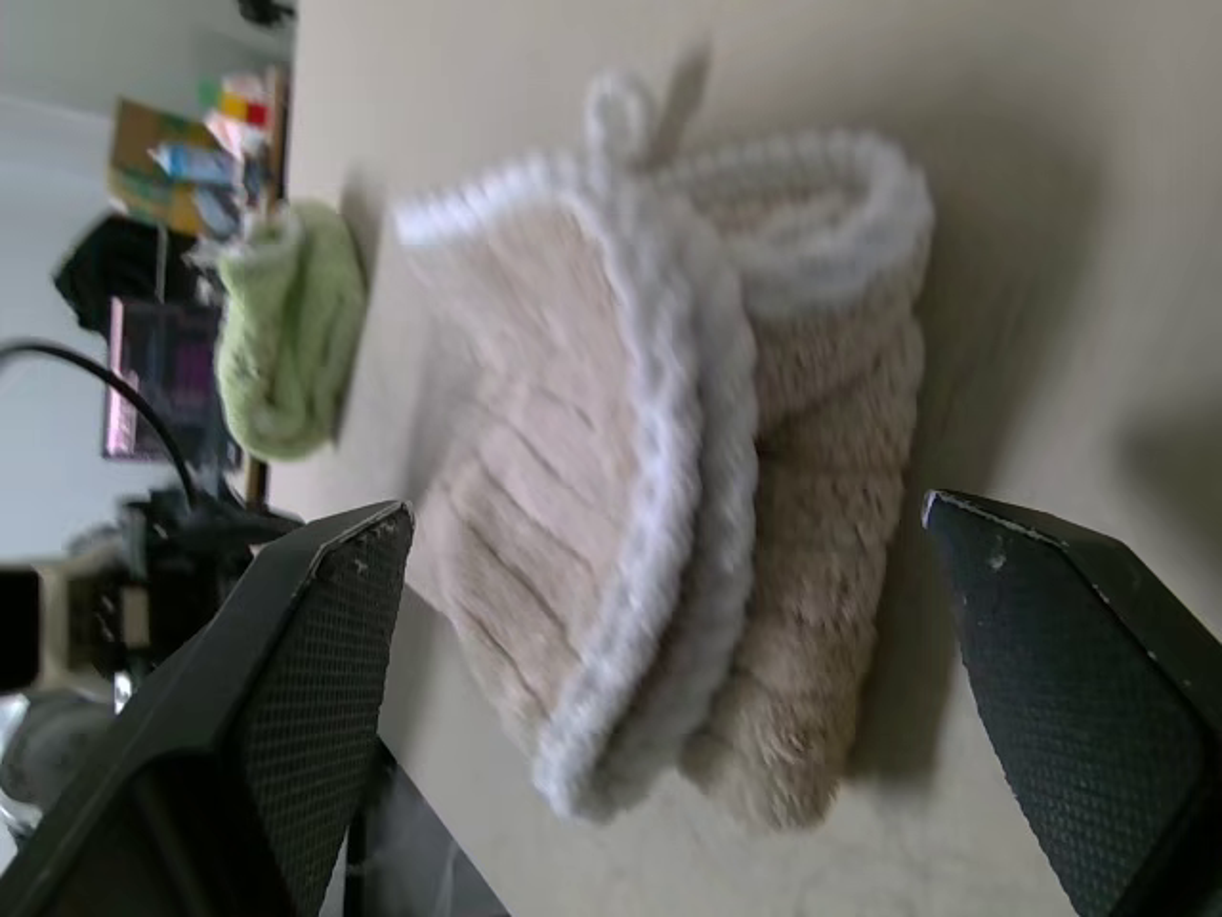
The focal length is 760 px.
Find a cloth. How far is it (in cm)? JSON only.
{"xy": [294, 281], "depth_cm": 40.8}
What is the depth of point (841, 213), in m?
0.113
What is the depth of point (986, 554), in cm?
8.5
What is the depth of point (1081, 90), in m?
0.104
